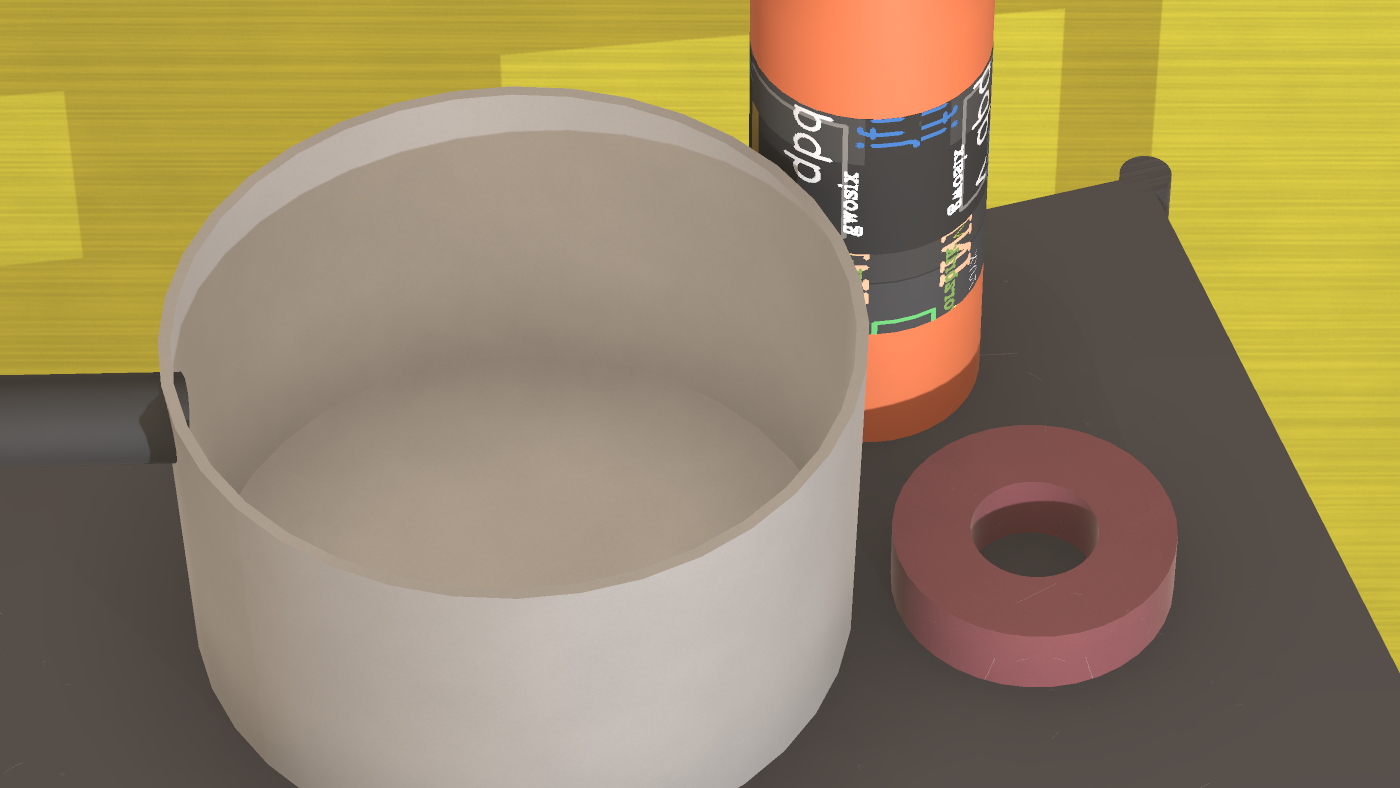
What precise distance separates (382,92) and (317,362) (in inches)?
17.09

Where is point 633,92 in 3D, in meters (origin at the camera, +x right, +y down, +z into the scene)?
(-0.022, -0.099, 1.911)

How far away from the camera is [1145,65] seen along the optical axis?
1.902 meters

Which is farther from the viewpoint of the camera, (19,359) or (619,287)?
(19,359)

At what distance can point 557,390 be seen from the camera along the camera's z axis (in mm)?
1504

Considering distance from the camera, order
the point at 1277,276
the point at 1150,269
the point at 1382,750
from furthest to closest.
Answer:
the point at 1277,276
the point at 1150,269
the point at 1382,750

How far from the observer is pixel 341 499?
4.850 ft

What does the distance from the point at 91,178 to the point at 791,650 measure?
0.599m

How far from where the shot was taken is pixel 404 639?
1.350 meters

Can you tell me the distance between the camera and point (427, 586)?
133.6 cm

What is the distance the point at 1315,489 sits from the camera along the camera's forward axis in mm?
2052

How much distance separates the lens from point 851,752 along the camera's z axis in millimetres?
1425

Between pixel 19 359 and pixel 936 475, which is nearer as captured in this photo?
pixel 936 475

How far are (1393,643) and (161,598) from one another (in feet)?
2.487

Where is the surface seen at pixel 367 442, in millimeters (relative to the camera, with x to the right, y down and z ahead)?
(-85, 12, 1492)

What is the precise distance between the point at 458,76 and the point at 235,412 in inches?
18.02

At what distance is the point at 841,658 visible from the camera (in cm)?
144.4

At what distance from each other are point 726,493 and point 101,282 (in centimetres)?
54.2

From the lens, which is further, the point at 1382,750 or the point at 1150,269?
the point at 1150,269

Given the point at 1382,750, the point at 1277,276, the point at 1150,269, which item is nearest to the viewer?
the point at 1382,750

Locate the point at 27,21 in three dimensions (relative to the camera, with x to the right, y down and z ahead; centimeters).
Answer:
(-21.8, -12.1, 188.7)

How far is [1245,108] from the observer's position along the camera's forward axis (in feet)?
6.288

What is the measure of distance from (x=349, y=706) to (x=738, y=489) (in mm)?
146
